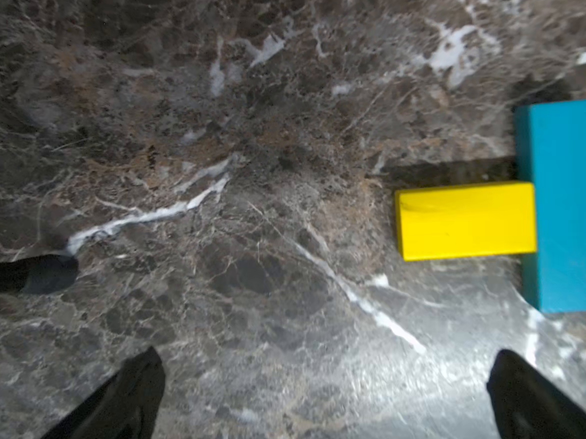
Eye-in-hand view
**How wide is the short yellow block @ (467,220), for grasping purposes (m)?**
Looks like 0.031 metres.

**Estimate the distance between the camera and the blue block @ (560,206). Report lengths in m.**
0.151 metres or so.

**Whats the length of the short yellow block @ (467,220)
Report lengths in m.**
around 0.063 metres

